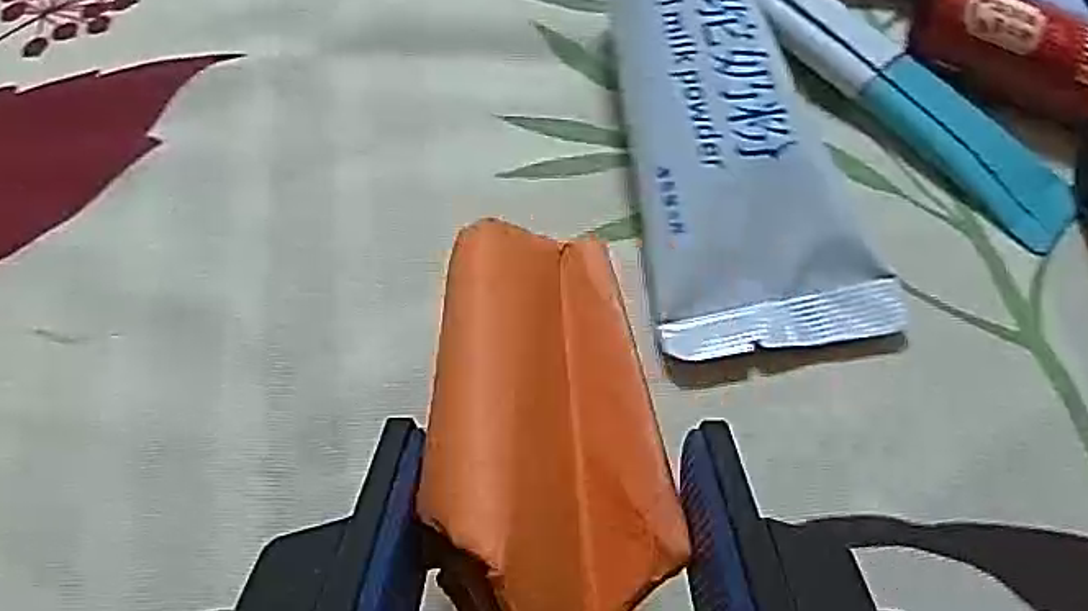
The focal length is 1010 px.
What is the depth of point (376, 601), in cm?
8.7
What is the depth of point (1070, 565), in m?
0.139
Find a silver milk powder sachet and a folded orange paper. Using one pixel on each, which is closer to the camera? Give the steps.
Silver milk powder sachet: at (729, 115), depth ≈ 17.6 cm
Folded orange paper: at (526, 359), depth ≈ 11.4 cm
Comparison: 11.4 < 17.6
Answer: folded orange paper
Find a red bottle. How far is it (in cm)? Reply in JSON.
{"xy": [1031, 40], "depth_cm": 19.5}
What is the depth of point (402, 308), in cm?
16.8
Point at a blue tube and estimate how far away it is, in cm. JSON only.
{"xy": [942, 120], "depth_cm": 19.4}
